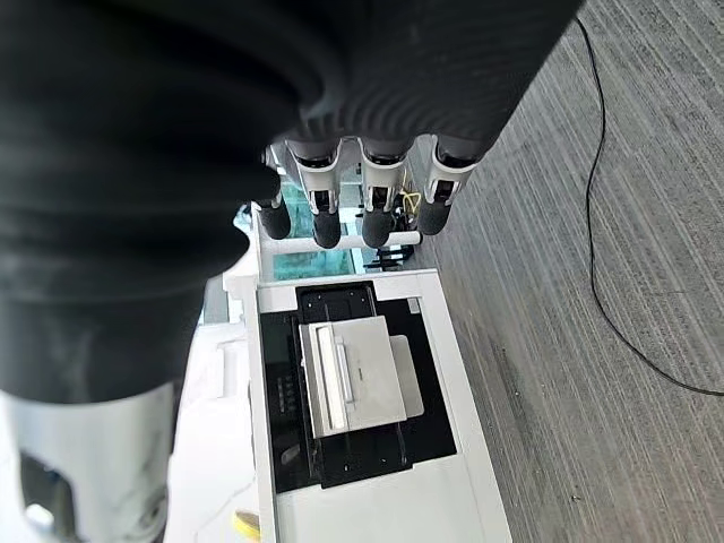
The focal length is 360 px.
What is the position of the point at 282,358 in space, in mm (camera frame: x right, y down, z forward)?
(-186, 190, 1049)

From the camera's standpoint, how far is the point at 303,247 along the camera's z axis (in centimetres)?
124.1

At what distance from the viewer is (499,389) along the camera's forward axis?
0.984 meters

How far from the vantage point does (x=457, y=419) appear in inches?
42.20

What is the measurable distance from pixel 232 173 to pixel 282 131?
1.4 centimetres

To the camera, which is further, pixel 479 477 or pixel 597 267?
pixel 479 477

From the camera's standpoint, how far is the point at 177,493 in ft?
4.150

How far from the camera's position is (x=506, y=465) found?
38.88 inches

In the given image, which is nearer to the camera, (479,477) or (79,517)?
(79,517)

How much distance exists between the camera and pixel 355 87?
0.234 feet

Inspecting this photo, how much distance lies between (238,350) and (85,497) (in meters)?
1.473

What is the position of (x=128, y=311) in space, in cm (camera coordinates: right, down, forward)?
(-3.3, 0.3, 5.5)

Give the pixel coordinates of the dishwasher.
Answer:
[351, 389]

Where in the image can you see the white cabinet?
(453, 508)

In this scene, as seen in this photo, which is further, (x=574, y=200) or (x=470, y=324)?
(x=470, y=324)

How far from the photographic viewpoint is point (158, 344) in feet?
0.202

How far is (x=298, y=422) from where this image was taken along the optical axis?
1002 mm

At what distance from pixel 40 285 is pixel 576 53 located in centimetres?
93.6

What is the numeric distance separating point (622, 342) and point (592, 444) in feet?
0.762
